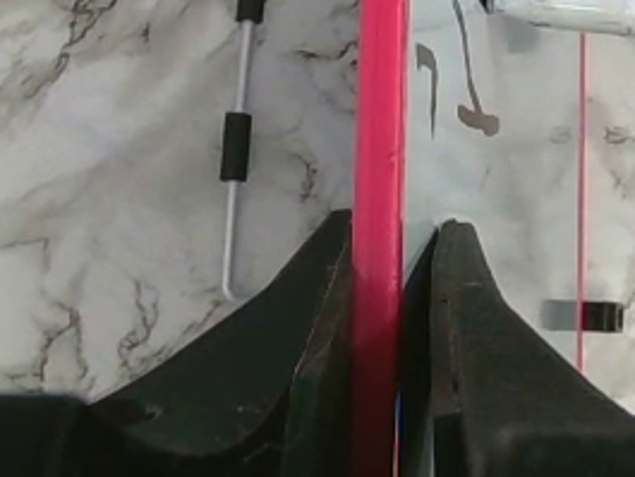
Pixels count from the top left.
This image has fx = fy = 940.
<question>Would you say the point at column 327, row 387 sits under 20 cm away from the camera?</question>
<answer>yes</answer>
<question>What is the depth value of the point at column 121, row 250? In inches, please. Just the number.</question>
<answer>13.9</answer>
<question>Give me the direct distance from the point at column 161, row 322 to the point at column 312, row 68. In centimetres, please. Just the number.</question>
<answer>11.3</answer>
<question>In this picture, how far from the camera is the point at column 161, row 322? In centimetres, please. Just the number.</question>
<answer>35.8</answer>
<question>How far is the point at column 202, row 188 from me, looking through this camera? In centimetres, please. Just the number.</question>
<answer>36.2</answer>
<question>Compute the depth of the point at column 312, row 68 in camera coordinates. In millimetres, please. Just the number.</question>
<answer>375</answer>
